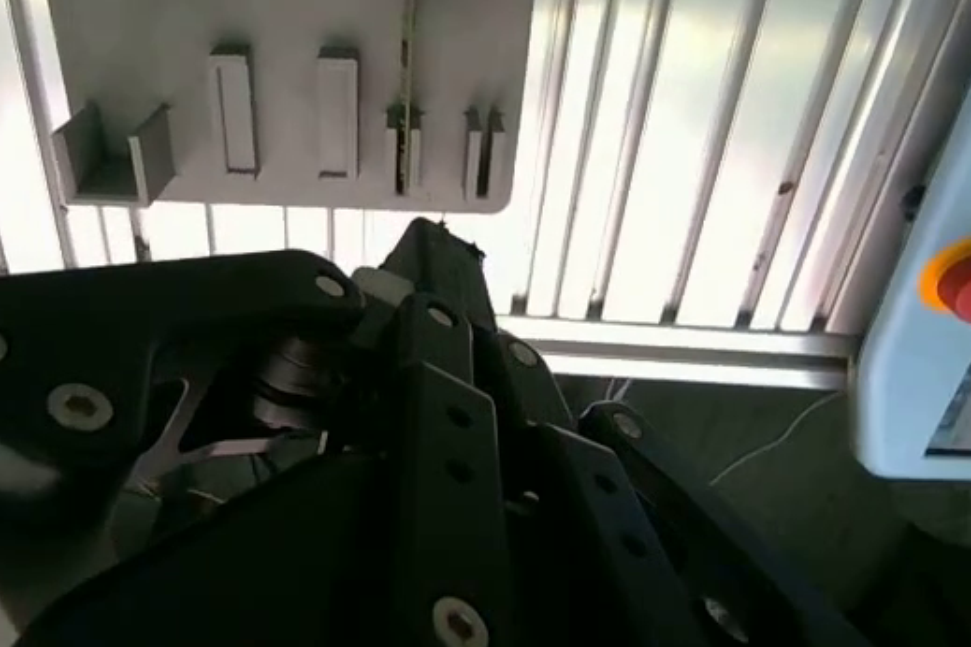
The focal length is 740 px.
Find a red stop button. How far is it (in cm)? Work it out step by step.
Position in the image: (964, 281)
Endpoints: (962, 260), (962, 318)
Apparent size = 318 − 260 = 58 px
True size ≈ 2.5 cm
Depth = focal length × true size / apparent size = 740 × 2.5 / 58 = 31.9 cm
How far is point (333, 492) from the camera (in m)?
0.081
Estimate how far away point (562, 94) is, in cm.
33.4
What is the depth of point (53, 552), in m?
0.071
